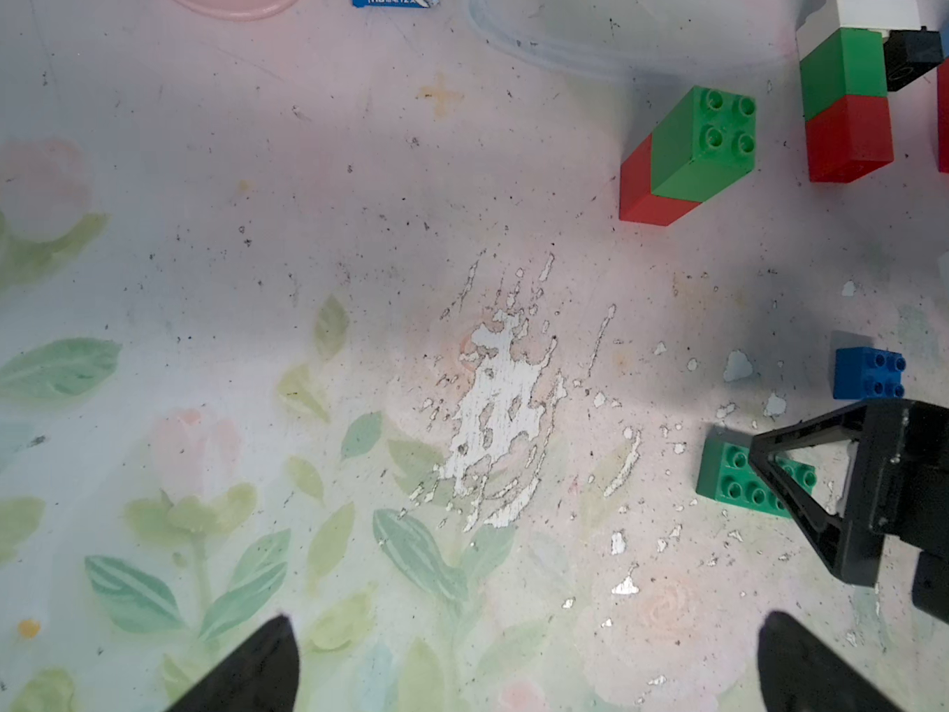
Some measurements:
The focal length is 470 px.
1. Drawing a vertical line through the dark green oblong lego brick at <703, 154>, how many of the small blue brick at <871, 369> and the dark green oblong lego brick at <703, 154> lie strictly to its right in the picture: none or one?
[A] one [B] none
A
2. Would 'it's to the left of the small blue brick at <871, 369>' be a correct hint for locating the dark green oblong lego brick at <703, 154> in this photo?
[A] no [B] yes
B
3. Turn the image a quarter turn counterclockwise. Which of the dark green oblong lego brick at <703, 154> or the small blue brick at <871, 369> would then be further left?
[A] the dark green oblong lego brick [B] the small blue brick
A
